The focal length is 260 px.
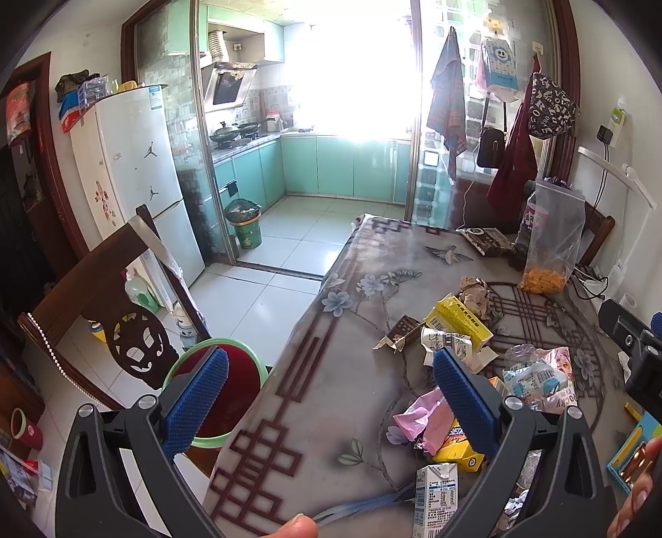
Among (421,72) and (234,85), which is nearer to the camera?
(421,72)

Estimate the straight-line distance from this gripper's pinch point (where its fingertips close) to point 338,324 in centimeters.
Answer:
32.5

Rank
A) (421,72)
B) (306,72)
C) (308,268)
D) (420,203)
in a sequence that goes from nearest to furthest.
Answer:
(421,72) → (420,203) → (308,268) → (306,72)

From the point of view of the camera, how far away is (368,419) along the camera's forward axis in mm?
315

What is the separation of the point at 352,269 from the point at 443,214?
87.3 centimetres

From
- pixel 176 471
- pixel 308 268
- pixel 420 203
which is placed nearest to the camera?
pixel 176 471

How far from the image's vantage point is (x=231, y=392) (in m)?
0.57

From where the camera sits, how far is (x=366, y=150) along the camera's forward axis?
2.33 metres

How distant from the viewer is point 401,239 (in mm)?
667

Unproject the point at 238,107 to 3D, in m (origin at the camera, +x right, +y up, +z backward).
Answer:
(-1.062, 1.964, -2.290)

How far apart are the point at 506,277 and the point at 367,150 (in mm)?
2214

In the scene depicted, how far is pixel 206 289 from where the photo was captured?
1.66 meters

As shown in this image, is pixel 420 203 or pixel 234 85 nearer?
pixel 420 203

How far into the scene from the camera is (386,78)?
2102mm

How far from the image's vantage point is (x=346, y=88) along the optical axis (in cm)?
233.0

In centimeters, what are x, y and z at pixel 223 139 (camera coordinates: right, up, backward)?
(-103.2, 132.4, -200.2)

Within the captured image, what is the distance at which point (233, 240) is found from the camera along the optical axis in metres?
1.88

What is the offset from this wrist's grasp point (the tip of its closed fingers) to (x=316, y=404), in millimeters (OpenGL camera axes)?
(-21, -145, -205)

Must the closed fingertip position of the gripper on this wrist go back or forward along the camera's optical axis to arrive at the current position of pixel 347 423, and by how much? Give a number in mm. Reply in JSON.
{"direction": "forward", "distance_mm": 180}

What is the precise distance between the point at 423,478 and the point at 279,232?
2.20 meters

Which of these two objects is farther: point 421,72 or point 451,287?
point 421,72

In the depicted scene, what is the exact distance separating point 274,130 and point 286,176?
25.26 inches

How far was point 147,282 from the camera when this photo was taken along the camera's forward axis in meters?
1.38

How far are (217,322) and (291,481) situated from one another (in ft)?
4.45

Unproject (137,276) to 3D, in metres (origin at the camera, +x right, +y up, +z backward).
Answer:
(-1.337, 0.018, -1.376)

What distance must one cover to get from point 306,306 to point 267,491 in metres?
1.30

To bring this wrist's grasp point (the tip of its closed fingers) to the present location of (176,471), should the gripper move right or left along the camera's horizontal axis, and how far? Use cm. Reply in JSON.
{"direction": "left", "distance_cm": 4.0}
